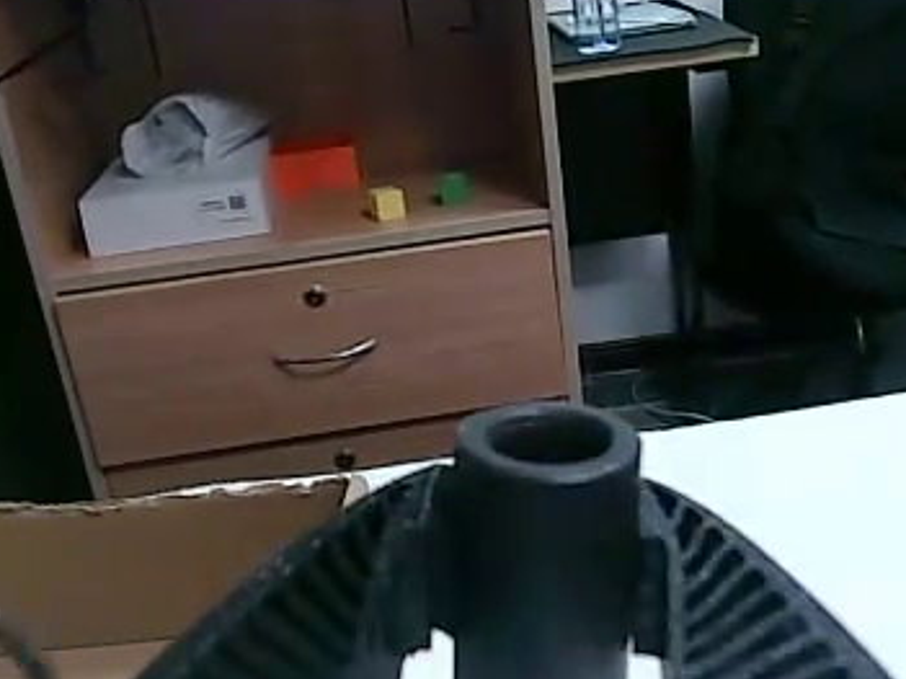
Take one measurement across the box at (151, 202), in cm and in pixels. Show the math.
Actual size: about 15.3 cm
Edge pixels: (81, 214), (265, 185)
Size in the image = sqrt((265 - 81)^2 + (214 - 185)^2) = 186 px
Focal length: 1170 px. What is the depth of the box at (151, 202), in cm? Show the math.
Distance = focal length * actual size / size in the image = 1170 * 15.3 / 186 = 96.2 cm
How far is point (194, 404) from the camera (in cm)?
99.0
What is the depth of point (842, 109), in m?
1.422
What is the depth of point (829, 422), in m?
0.422
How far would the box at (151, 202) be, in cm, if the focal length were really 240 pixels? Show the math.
Distance = focal length * actual size / size in the image = 240 * 15.3 / 186 = 19.7 cm
